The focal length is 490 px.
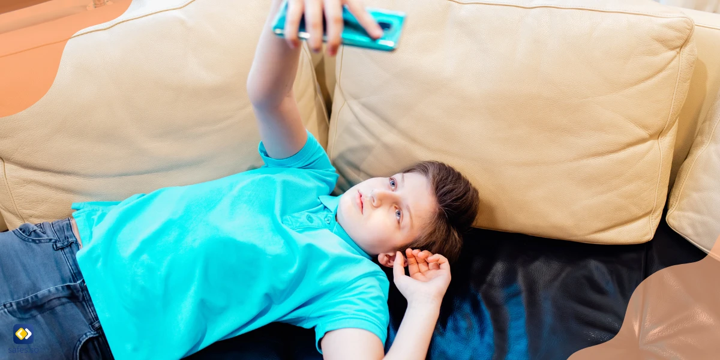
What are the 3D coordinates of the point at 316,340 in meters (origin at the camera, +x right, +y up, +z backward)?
(-0.09, -0.34, -1.05)

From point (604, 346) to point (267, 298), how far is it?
741 mm

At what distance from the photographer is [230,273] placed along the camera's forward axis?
104 centimetres

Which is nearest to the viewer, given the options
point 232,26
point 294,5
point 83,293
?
point 294,5

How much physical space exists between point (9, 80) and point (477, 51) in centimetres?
106

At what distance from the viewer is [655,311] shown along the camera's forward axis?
3.62 ft

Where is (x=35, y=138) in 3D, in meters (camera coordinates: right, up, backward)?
(-0.73, 0.09, -1.09)

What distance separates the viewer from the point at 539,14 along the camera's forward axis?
3.76 ft

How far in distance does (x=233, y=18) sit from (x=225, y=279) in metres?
0.65

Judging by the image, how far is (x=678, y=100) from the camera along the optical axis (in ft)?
3.71

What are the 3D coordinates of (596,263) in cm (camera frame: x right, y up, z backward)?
(60, -21, -123)

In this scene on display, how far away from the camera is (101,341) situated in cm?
102

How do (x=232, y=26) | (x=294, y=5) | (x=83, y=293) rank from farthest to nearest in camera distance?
(x=232, y=26), (x=83, y=293), (x=294, y=5)

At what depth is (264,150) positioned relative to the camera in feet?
4.01

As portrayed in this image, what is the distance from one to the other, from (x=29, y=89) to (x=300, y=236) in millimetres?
677

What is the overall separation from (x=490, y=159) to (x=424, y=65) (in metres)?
0.28

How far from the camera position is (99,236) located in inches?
40.7

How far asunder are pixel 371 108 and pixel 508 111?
36 centimetres

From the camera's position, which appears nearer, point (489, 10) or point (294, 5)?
point (294, 5)

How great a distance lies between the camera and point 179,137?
1.20 metres

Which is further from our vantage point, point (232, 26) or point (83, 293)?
point (232, 26)

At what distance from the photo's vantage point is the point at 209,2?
122 cm
